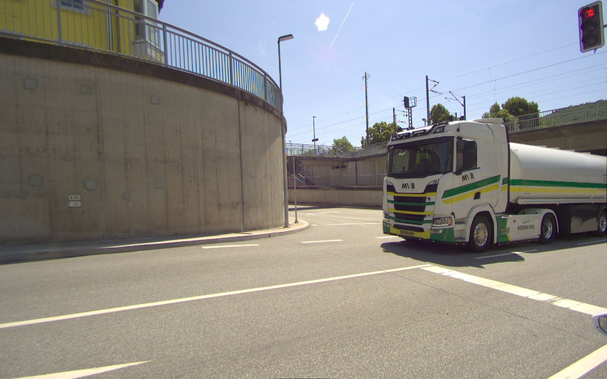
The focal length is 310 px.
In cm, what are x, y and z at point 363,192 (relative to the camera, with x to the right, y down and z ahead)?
(638, 6, 3463)

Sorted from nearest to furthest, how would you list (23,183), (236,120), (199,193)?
1. (23,183)
2. (199,193)
3. (236,120)

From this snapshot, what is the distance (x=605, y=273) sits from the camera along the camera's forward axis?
6.30 m

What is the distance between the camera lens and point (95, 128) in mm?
7777

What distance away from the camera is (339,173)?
1570 inches

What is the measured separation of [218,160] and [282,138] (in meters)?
4.24

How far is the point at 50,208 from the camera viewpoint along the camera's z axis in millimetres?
7288

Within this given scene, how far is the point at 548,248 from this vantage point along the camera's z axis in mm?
9045

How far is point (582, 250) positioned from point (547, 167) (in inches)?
111

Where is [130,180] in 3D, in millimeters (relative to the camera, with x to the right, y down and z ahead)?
(-4653, -288, 8244)

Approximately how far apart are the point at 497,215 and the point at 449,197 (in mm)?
1926

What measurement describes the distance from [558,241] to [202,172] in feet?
38.9

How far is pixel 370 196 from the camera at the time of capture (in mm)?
33849

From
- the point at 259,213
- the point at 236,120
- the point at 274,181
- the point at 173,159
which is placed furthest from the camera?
the point at 274,181

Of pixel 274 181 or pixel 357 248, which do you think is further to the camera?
pixel 274 181

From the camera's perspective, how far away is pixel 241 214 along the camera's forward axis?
1109 cm

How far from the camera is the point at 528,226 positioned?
9451mm

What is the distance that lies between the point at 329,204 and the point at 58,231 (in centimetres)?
3212

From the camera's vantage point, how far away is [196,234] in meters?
9.55

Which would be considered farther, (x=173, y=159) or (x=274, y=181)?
(x=274, y=181)

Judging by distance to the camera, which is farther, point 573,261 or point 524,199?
point 524,199

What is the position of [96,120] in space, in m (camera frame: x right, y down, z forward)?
(-5.25, -1.71, 7.80)

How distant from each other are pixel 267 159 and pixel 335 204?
25.1 m
